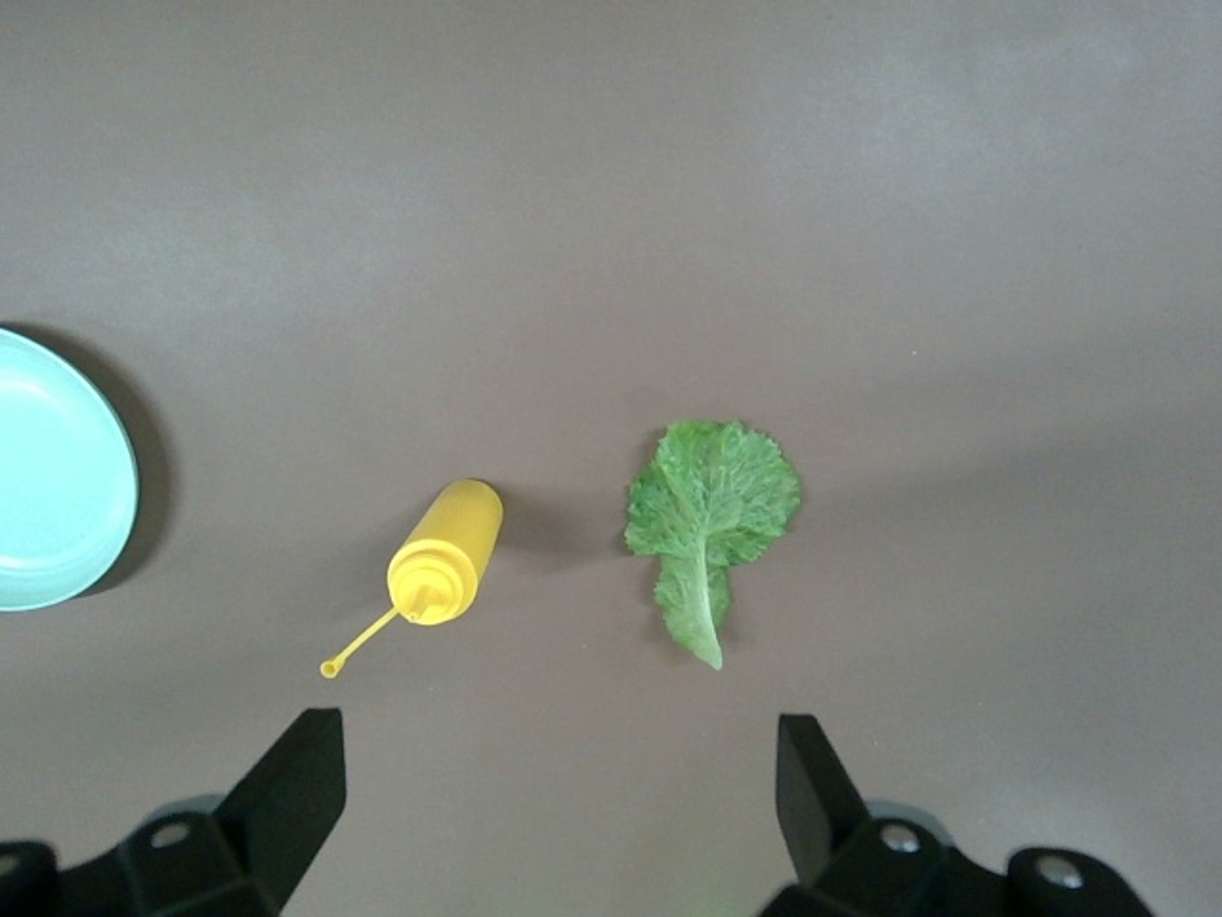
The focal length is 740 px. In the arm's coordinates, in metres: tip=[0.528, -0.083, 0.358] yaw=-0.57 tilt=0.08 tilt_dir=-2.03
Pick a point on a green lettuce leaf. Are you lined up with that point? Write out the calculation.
Green lettuce leaf: at (715, 497)
Going straight down, the gripper lands at: (589, 444)
Error right in the image ≈ 0.086 m
Error up in the image ≈ -0.035 m
Image right, in the arm's axes = (cos(yaw), sin(yaw)) = (cos(-0.57), sin(-0.57)) = (0.842, -0.540)
Image up, in the arm's axes = (-sin(yaw), cos(yaw)) = (0.540, 0.842)
Move = error right × image right + error up × image up = 0.086 × (0.842, -0.540) + (-0.035) × (0.540, 0.842) = (0.054, -0.076) m
New position = tip + move = (0.528, -0.083) + (0.054, -0.076) = (0.582, -0.159) m
Distance to move = √(0.054² + (-0.076)²) = 0.093 m
Lined up (within 0.02 m)? 0.093 ≥ 0.02, so no
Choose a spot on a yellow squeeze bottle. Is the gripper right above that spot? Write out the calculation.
Yellow squeeze bottle: at (440, 564)
Going straight down, the gripper lands at: (589, 444)
Error right in the image ≈ -0.073 m
Error up in the image ≈ -0.033 m
Image right, in the arm's axes = (cos(yaw), sin(yaw)) = (cos(-0.57), sin(-0.57)) = (0.842, -0.540)
Image up, in the arm's axes = (-sin(yaw), cos(yaw)) = (0.540, 0.842)
Move = error right × image right + error up × image up = -0.073 × (0.842, -0.540) + (-0.033) × (0.540, 0.842) = (-0.079, 0.012) m
New position = tip + move = (0.528, -0.083) + (-0.079, 0.012) = (0.449, -0.071) m
Distance to move = √((-0.079)² + 0.012²) = 0.080 m
Lined up (within 0.02 m)? 0.080 ≥ 0.02, so no
